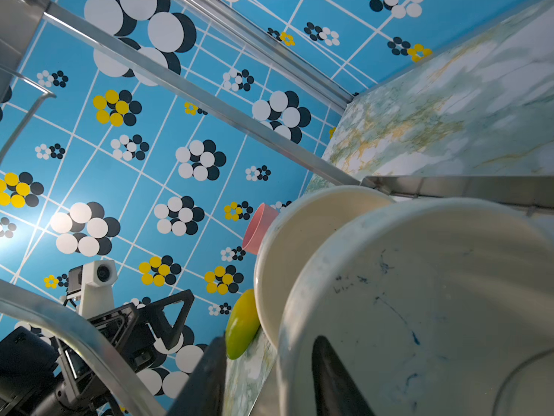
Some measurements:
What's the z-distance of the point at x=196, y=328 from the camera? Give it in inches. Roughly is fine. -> approx. 27 inches
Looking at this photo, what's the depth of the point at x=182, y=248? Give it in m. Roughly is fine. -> approx. 0.64 meters
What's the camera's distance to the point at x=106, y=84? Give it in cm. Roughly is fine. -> approx. 55 centimeters
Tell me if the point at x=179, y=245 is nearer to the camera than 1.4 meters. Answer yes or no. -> yes
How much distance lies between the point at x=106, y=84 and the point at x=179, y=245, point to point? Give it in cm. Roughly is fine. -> approx. 39 centimeters
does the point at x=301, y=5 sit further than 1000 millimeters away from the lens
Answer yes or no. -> no
